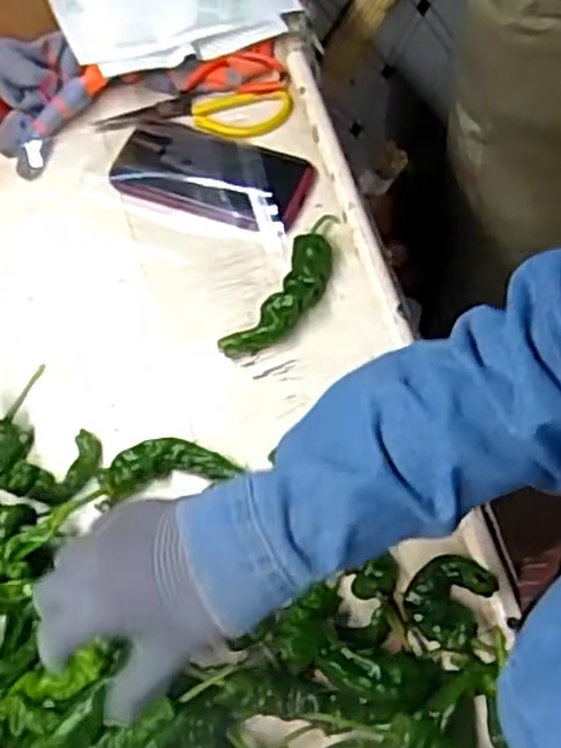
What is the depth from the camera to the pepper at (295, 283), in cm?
66.2
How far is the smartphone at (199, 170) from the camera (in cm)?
72.4
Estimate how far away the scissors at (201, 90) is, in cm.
75.4
